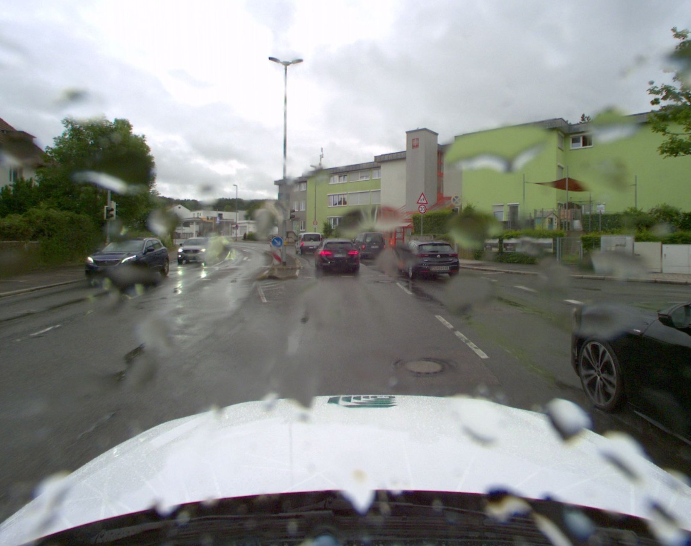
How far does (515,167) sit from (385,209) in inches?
676

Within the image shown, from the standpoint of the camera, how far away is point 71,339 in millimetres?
6675

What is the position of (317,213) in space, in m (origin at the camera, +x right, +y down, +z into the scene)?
(-4.04, -8.84, 60.90)

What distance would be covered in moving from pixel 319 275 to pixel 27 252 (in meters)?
12.5

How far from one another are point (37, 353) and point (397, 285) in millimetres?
9335

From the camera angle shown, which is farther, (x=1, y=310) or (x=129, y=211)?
(x=129, y=211)

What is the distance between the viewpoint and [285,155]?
20.3 metres

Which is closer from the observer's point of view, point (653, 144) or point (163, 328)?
point (163, 328)

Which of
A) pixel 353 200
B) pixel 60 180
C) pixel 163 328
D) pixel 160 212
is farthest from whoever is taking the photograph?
pixel 353 200

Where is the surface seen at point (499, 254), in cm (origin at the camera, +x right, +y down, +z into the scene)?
(838, -103, 2205)

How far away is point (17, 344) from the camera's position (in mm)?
6370

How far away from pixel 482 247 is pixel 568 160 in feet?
62.2

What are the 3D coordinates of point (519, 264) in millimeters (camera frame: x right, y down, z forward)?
(8422, -465, 19667)

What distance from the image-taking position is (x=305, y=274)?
682 inches

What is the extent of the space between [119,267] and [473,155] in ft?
109

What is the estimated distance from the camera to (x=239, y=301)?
1022 cm

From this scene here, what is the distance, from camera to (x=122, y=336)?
6.76 metres

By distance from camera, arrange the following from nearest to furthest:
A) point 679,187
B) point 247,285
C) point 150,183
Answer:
point 247,285, point 150,183, point 679,187

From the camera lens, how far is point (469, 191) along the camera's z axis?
3914cm

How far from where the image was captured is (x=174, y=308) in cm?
933

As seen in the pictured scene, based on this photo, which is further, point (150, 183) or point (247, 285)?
point (150, 183)

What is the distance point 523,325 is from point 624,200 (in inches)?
1310

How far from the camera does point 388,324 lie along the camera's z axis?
7462 millimetres
